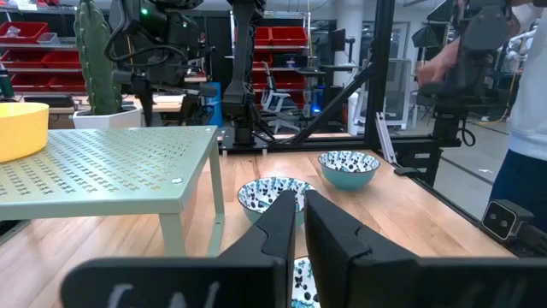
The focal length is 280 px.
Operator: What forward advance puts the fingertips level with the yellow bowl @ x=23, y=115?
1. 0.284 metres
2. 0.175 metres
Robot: 2
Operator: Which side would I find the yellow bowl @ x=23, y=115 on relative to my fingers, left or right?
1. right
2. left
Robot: 2
